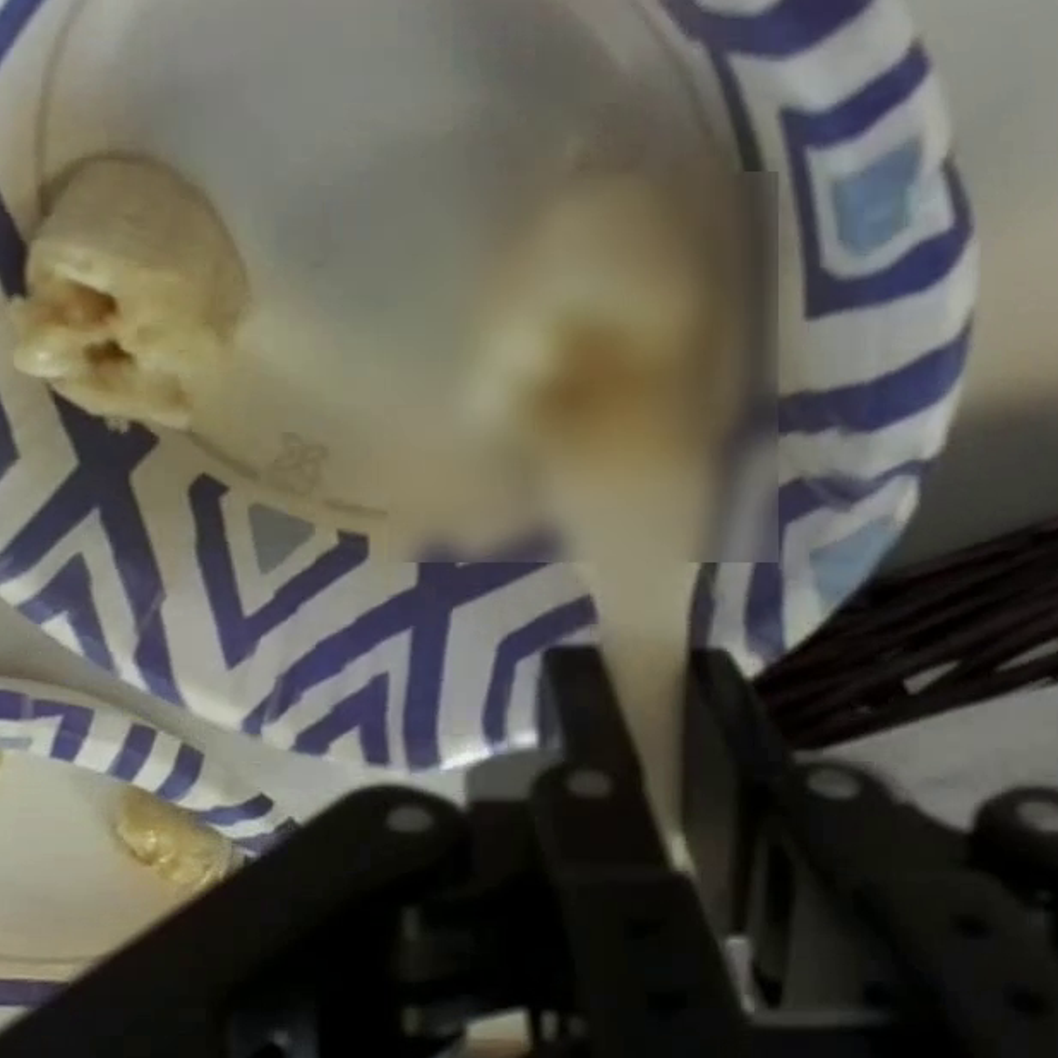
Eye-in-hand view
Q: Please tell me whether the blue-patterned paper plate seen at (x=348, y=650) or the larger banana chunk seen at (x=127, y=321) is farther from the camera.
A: the blue-patterned paper plate
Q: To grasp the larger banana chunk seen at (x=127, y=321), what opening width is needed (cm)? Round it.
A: roughly 3 centimetres
